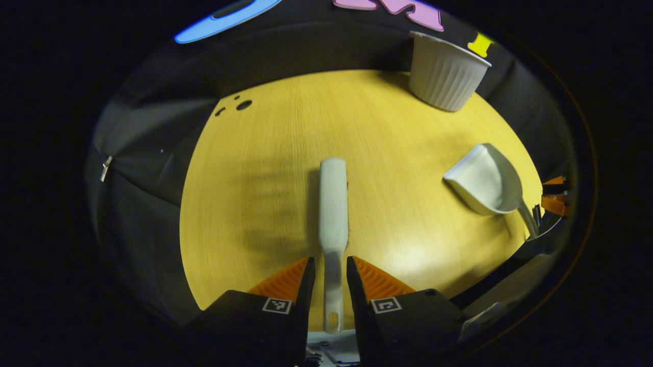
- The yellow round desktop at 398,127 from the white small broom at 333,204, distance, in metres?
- I'd say 0.239 m.
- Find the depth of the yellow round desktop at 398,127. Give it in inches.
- About 11.4 in.
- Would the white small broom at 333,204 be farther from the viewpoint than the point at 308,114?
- No.
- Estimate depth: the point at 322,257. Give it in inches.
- It's about 8.3 in away.
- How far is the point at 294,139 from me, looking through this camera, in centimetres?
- It's roughly 29.9 cm from the lens.
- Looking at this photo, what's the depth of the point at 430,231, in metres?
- 0.209 m.
